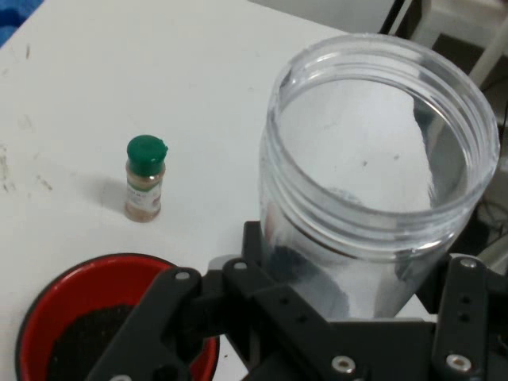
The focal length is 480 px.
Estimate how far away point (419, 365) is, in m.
0.101
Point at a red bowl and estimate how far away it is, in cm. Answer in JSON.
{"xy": [108, 281], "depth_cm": 43.3}
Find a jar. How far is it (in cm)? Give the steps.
Location: (145, 167)
Endpoints: (127, 177), (162, 179)
Apparent size = √((162 − 127)² + (179 − 177)²) = 35 px
Actual size ≈ 3.3 cm
Distance from the camera = focal length × actual size / apparent size = 480 × 3.3 / 35 = 45.3 cm
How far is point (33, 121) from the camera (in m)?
0.577
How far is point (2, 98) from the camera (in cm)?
58.8
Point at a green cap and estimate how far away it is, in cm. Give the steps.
Location: (147, 150)
Endpoints: (139, 175), (151, 136)
Apparent size = √((151 − 139)² + (175 − 136)²) = 41 px
Actual size ≈ 4.0 cm
Distance from the camera = focal length × actual size / apparent size = 480 × 4.0 / 41 = 46.8 cm
